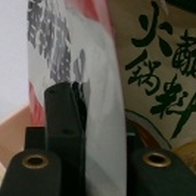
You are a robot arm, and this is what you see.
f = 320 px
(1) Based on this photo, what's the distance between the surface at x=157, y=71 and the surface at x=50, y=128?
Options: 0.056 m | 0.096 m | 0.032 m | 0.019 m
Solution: 0.096 m
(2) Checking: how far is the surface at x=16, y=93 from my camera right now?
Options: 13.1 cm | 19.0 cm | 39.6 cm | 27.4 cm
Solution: 27.4 cm
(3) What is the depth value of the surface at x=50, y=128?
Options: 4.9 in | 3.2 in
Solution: 3.2 in
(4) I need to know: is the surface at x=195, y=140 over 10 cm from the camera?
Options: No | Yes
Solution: Yes
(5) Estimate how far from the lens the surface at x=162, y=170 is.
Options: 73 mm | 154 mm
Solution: 73 mm
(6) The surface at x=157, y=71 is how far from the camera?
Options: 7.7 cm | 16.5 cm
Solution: 16.5 cm
